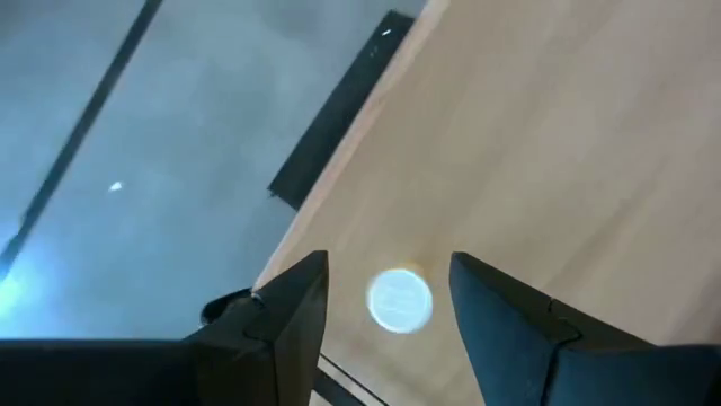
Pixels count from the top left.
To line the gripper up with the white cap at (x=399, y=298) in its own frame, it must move 3.4 centimeters down.
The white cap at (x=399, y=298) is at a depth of 15.4 centimeters.
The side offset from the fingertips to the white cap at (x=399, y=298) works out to 0.5 centimeters to the right.
